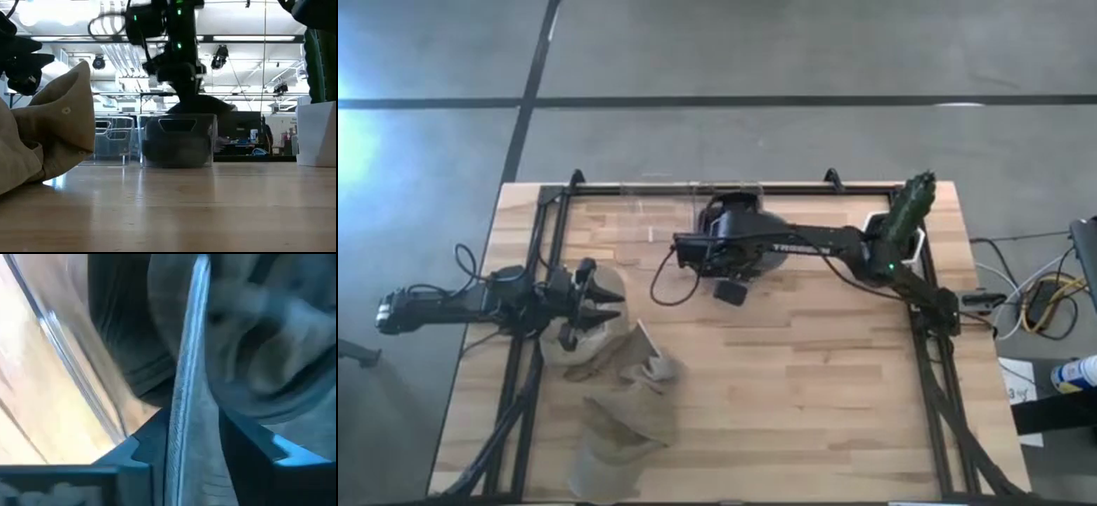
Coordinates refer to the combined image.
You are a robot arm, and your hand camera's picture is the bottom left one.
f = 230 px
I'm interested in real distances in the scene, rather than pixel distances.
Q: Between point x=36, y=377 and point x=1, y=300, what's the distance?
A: 6.2 centimetres.
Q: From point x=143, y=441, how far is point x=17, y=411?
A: 17.2 centimetres.
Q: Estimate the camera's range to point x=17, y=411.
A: 19.4 centimetres.
